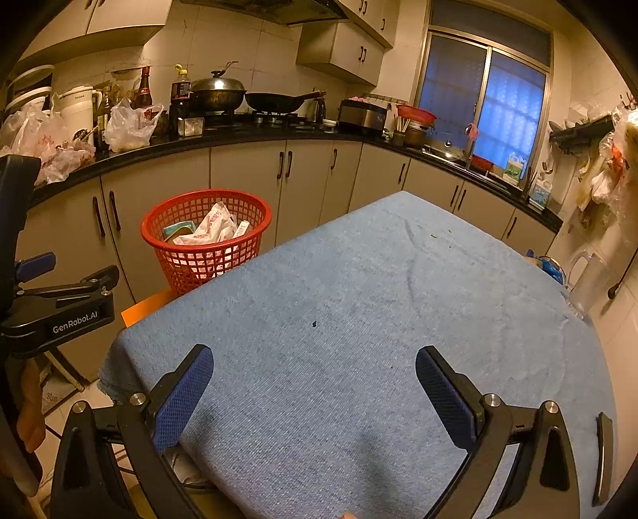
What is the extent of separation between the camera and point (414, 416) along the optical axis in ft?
0.511

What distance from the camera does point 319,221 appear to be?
1.577 meters

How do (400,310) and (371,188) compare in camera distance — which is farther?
(371,188)

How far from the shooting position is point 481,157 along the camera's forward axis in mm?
1459

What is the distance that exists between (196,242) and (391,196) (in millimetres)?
464

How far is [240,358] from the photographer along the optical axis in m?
0.175

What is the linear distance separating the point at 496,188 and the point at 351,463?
1575 mm

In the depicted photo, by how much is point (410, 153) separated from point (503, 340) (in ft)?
4.753

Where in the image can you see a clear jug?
(586, 279)

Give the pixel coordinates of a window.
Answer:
(490,104)

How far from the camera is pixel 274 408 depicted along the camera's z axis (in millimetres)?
149

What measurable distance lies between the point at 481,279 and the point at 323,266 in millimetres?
272

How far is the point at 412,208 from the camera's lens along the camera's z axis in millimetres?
528

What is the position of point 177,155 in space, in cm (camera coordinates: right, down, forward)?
(-43.6, -38.0, 62.1)

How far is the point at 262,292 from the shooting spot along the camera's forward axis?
23.5 cm

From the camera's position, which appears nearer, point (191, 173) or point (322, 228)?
point (322, 228)

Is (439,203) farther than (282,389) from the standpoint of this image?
Yes

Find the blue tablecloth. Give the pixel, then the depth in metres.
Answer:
(379, 303), 0.253 metres

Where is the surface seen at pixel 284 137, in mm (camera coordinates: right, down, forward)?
(-130, -604, 947)

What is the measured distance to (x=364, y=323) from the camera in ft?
0.746
